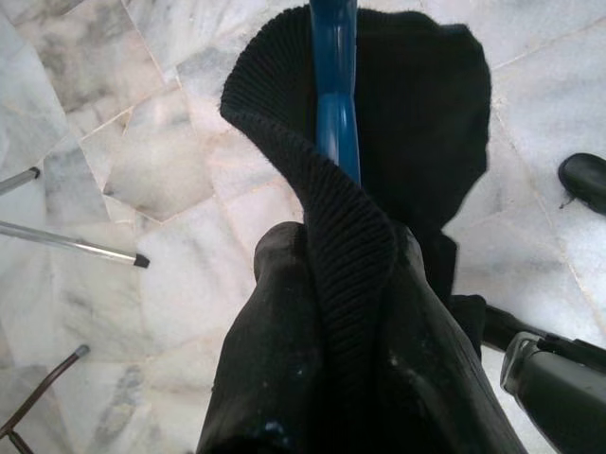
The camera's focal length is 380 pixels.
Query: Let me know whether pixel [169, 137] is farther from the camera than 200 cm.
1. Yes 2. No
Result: 2.
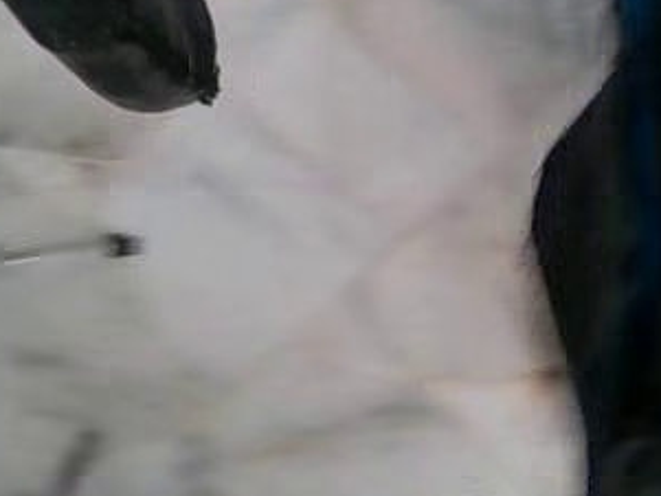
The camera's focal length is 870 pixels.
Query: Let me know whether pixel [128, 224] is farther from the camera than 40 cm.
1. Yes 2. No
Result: 1.
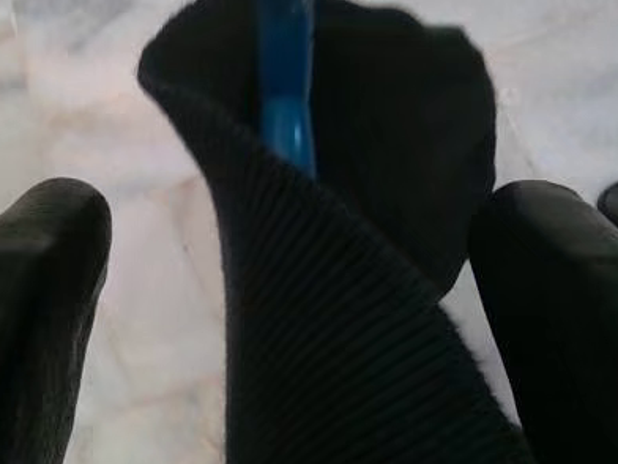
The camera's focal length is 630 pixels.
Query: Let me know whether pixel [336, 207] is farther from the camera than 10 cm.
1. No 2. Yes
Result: 1.
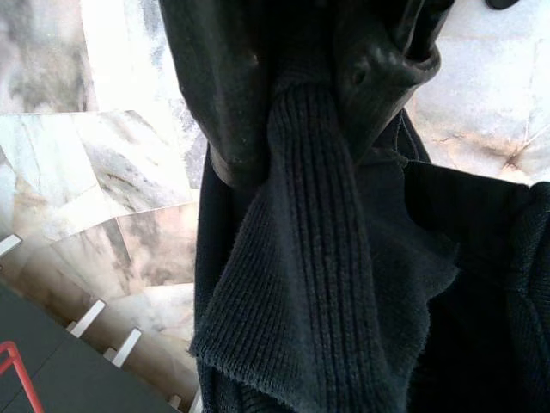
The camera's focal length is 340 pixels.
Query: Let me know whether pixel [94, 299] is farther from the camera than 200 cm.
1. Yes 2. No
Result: 2.
